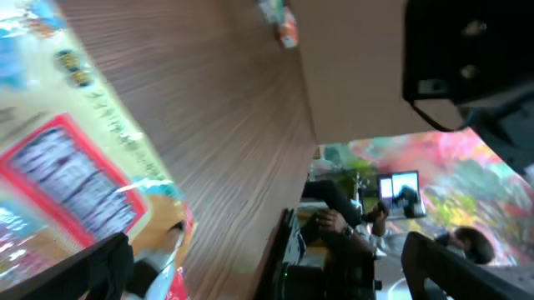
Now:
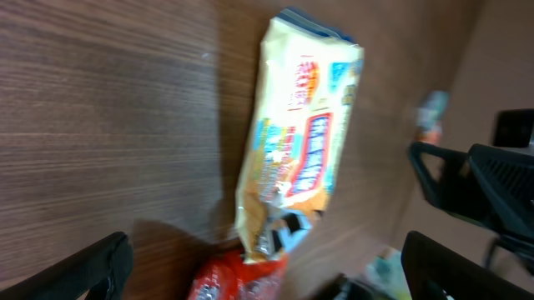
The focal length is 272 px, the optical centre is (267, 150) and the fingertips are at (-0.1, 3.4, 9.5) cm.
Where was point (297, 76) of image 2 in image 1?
out of view
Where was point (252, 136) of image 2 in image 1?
out of view
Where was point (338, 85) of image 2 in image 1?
[21, 71]
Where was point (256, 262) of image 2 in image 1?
out of view
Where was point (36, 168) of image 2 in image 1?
out of view
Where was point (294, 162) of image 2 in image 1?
[47, 233]
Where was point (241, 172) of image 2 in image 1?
out of view
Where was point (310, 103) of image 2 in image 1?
out of view
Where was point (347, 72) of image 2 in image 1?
[25, 34]
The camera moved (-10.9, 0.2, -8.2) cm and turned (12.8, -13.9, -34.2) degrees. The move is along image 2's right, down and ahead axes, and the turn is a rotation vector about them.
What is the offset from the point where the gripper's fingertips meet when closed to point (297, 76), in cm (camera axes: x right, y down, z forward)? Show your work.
Match in image 1: out of view, so can't triangulate
Estimated depth ≈ 19.8 cm
Right of the camera = (x - centre x) · depth / focal length = (297 - 267) · 19.8 / 272 = 2.2 cm
Down from the camera = (y - centre y) · depth / focal length = (76 - 150) · 19.8 / 272 = -5.4 cm
From the fingertips = (right, down, depth) - fingertips = (2.2, -5.4, 19.8) - (-0.1, 3.4, 9.5) = (2.3, -8.8, 10.3) cm
Between the fingers? no
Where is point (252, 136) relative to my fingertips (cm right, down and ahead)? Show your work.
Match in image 1: out of view, so can't triangulate
Estimated depth ≈ 20.7 cm
Right of the camera = (x - centre x) · depth / focal length = (252 - 267) · 20.7 / 272 = -1.1 cm
Down from the camera = (y - centre y) · depth / focal length = (136 - 150) · 20.7 / 272 = -1.1 cm
From the fingertips = (right, down, depth) - fingertips = (-1.1, -1.1, 20.7) - (-0.1, 3.4, 9.5) = (-1.0, -4.5, 11.2) cm
Between the fingers? no
